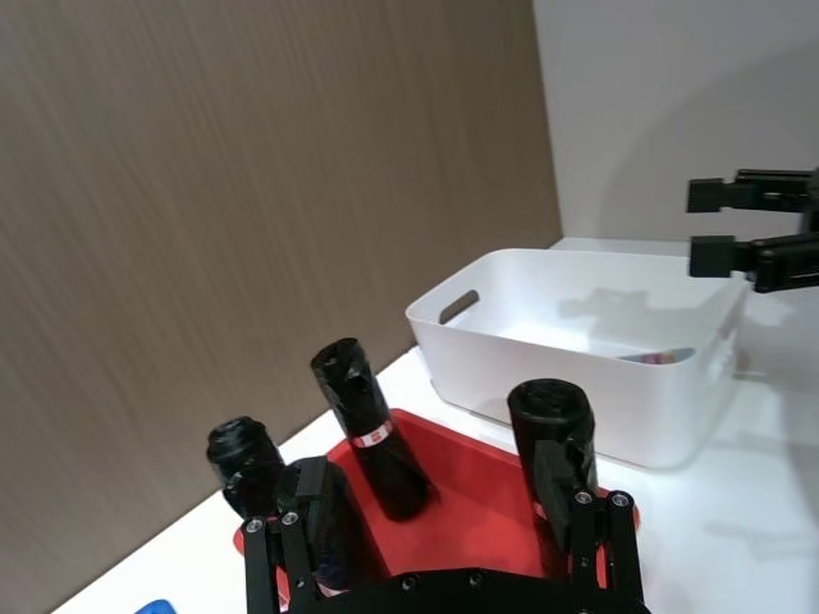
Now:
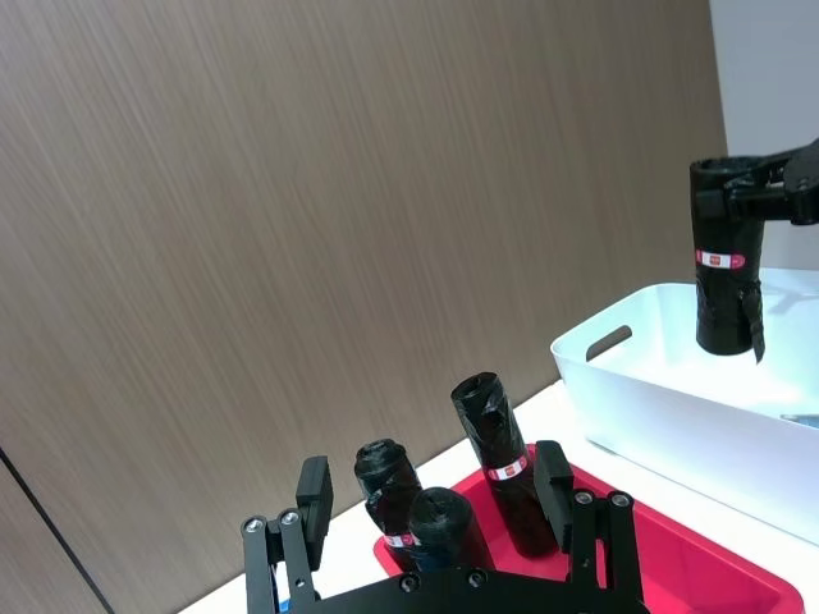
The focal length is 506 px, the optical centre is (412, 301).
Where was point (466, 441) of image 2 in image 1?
[329, 413]
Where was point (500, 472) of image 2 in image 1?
[366, 439]
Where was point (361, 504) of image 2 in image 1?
[218, 493]
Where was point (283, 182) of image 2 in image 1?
[96, 130]
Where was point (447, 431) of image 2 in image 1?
[304, 407]
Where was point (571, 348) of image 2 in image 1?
[425, 312]
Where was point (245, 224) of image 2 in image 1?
[45, 179]
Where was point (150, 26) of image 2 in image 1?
out of view
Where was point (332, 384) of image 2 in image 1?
[171, 366]
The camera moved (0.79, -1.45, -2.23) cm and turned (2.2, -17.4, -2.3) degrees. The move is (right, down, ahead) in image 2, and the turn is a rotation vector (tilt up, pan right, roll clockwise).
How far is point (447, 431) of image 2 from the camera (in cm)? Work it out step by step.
Same point in image 1: (304, 407)
Lens distortion: small
Corrected for the turn = (304, 407) rotated by (-2.2, 17.4, 2.3) degrees = (455, 424)
Disparity in x = 455 - 447 = 8 px, too small to triangulate
Depth ≈ 63.4 cm
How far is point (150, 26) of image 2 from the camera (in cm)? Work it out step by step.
Same point in image 1: out of view, so can't triangulate
Depth ≈ 44.0 cm
